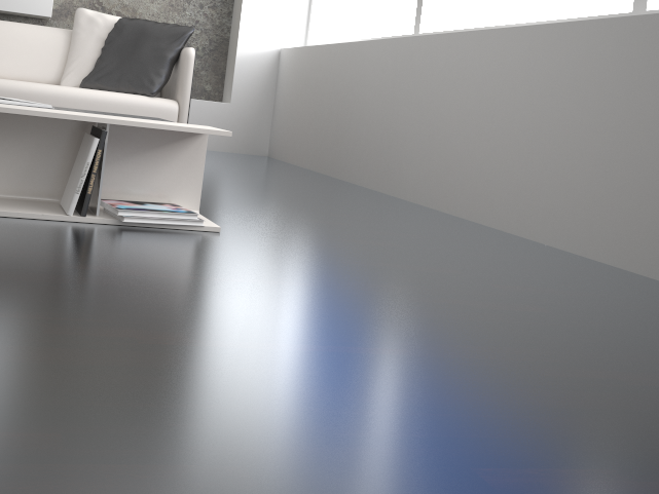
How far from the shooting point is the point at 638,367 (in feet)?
5.99

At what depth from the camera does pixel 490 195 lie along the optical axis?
4.00 m

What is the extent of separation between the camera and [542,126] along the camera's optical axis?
366cm

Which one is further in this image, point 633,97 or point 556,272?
point 633,97

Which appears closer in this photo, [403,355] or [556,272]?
[403,355]

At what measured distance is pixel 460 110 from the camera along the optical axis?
14.1 feet

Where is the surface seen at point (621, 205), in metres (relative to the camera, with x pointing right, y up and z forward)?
(1.00, 0.15, 3.21)

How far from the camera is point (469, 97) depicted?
421cm

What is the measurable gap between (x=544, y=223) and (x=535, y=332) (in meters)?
1.69

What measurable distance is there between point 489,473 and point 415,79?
3.77m

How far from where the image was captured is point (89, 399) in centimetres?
121

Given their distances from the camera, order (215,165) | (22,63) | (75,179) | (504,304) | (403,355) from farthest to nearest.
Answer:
(215,165), (22,63), (75,179), (504,304), (403,355)

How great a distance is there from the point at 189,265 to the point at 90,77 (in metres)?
2.78

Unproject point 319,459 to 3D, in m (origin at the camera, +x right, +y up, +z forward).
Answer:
(-0.01, -0.25, 1.13)

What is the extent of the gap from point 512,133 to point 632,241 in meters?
0.88

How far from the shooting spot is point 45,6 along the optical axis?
6406mm

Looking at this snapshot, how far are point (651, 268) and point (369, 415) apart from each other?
2.02 metres

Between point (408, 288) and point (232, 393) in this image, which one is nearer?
point (232, 393)

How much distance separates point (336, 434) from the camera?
1.22 meters

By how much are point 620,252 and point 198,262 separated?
161 centimetres

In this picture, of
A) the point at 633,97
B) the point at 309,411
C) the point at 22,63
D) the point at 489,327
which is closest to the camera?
the point at 309,411

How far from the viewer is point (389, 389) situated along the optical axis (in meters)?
1.45

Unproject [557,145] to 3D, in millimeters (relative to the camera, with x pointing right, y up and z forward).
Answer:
(879, 396, 3558)
